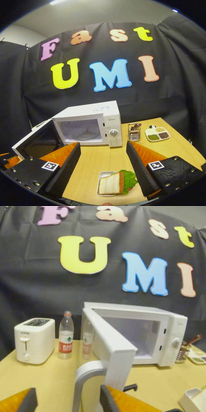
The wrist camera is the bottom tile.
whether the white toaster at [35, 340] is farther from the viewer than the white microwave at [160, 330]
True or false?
false
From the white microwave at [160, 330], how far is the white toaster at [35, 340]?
~51.0cm
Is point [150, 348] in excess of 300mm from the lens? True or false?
true
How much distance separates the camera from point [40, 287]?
Estimated at 80.2cm.
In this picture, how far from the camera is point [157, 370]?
Looks like 53.9cm.
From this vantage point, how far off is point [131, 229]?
I'd estimate 93.1cm.
